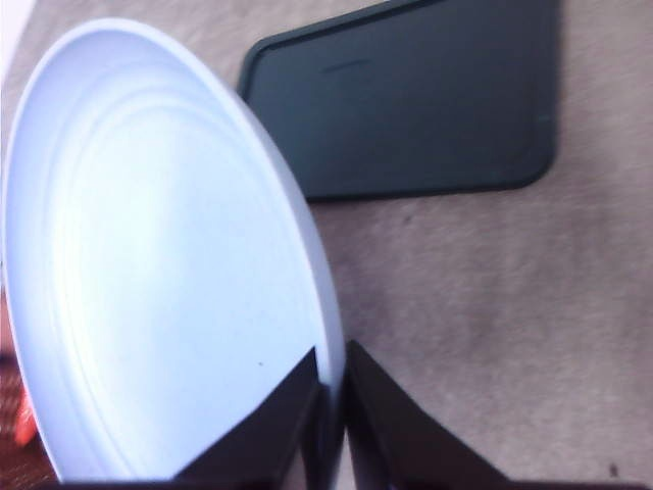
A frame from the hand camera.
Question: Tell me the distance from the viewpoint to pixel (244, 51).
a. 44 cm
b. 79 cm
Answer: a

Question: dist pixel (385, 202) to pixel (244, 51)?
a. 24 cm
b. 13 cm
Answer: a

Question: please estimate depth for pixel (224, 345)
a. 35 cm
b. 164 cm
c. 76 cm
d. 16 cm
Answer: d

